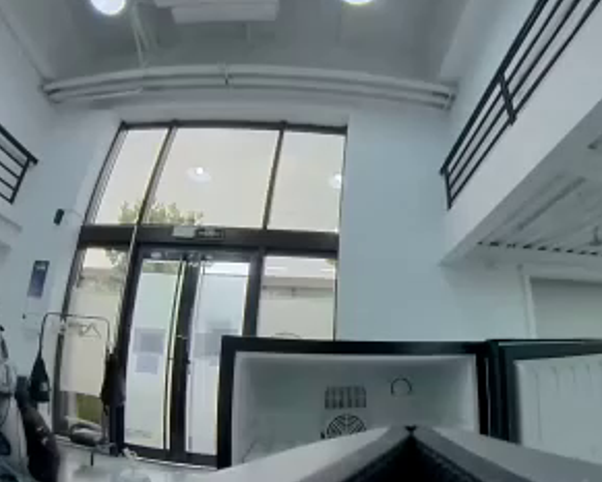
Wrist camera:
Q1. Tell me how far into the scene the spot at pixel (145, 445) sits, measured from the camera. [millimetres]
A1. About 3086 mm from the camera.

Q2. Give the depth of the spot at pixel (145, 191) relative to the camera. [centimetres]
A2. I'd estimate 416.0 cm.

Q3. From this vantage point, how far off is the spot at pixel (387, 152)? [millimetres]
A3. I'd say 3775 mm.

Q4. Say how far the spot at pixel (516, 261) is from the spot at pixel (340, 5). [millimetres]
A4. Around 3884 mm.

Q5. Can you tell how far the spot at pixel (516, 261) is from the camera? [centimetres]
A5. The depth is 310.9 cm.

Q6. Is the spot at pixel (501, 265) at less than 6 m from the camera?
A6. yes

